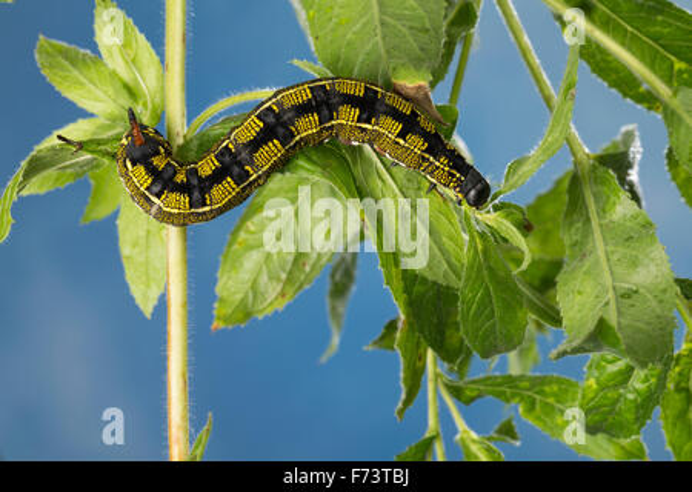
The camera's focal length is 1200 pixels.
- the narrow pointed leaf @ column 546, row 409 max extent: 38 millimetres
